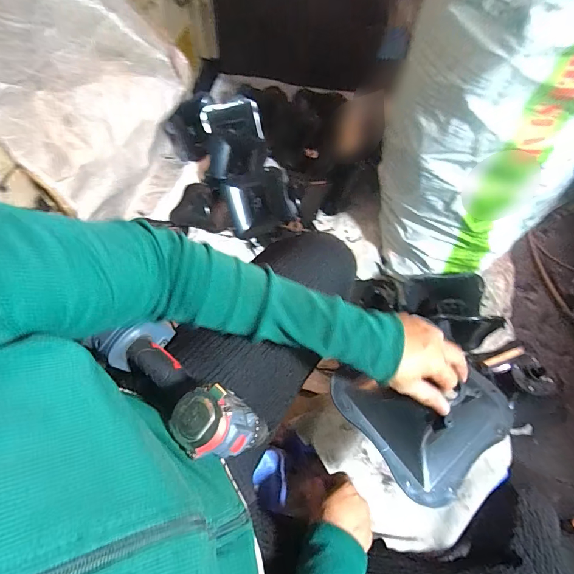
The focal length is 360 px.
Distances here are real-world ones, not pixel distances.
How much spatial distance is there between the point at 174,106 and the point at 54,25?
32.6 centimetres

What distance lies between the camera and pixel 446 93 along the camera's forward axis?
1.942ft

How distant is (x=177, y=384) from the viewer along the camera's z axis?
1.223 feet

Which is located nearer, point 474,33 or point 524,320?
point 474,33

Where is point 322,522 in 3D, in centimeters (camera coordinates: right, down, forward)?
(4.0, 26.1, 40.0)

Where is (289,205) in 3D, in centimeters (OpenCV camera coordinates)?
(0.8, -23.8, 104.6)

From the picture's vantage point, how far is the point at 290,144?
3.936 feet

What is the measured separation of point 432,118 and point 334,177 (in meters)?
0.505

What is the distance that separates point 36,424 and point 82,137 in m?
0.838

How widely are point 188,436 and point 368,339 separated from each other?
0.192 m

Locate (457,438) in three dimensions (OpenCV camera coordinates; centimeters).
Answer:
(19.7, 17.5, 41.6)

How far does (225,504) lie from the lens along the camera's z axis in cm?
32.4

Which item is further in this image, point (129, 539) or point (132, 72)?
point (132, 72)

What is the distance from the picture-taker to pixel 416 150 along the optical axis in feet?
2.351

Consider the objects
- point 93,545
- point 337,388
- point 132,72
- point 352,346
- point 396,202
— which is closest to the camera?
point 93,545

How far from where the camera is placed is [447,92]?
589 mm

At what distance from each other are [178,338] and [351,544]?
0.298m

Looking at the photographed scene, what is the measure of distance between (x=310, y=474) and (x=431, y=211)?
2.045ft

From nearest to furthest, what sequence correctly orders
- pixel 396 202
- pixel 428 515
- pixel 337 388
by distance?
pixel 337 388, pixel 428 515, pixel 396 202

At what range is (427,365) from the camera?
351mm

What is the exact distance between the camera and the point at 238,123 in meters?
1.206

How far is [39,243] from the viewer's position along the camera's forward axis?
227mm

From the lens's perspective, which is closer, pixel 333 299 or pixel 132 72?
pixel 333 299
